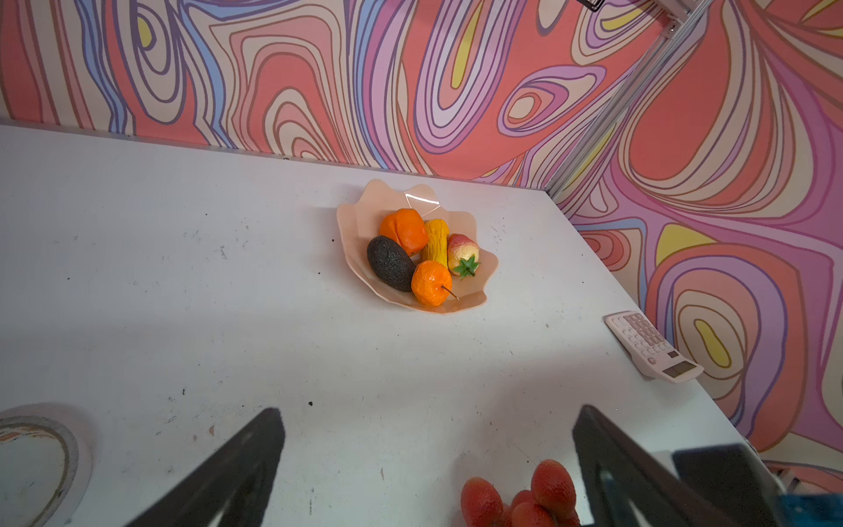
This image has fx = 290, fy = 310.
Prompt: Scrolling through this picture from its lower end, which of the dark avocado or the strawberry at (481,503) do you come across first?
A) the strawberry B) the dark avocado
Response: A) the strawberry

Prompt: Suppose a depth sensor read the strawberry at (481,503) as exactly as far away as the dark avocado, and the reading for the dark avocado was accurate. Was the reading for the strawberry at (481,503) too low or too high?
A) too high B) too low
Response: A) too high

